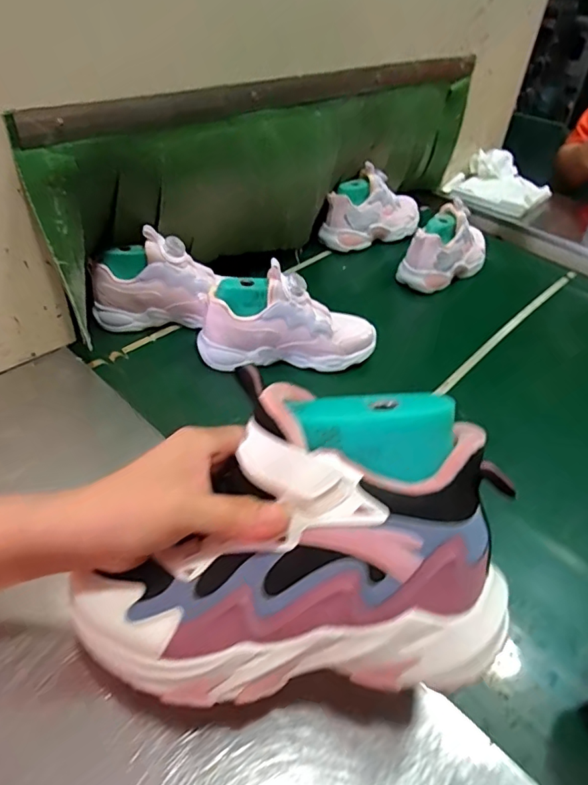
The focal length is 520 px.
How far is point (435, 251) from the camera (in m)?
0.79
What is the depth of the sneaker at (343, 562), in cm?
31.8
